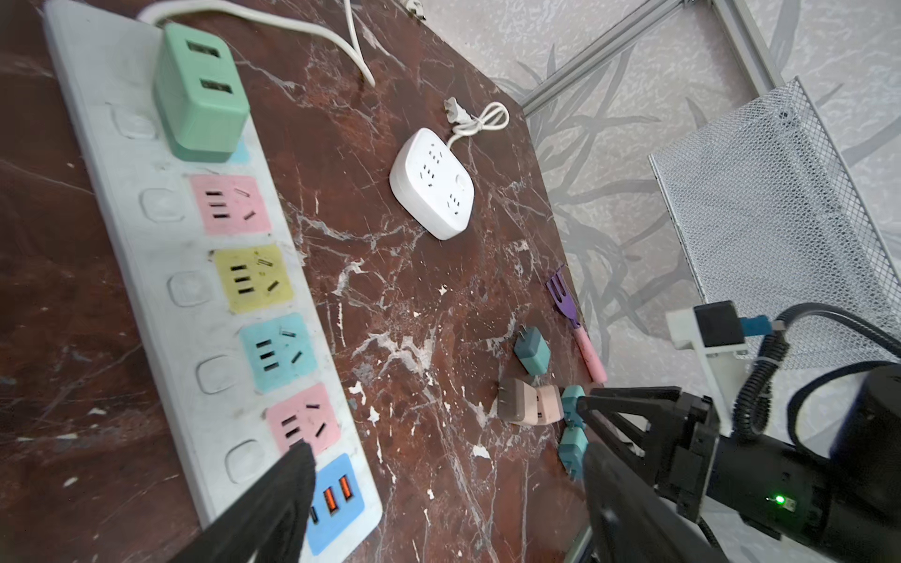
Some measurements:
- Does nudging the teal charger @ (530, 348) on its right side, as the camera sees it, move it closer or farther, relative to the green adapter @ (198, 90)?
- closer
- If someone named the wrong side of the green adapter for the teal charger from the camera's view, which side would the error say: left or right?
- left
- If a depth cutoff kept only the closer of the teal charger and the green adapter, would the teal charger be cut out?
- yes
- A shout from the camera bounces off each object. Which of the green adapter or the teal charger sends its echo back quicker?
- the green adapter
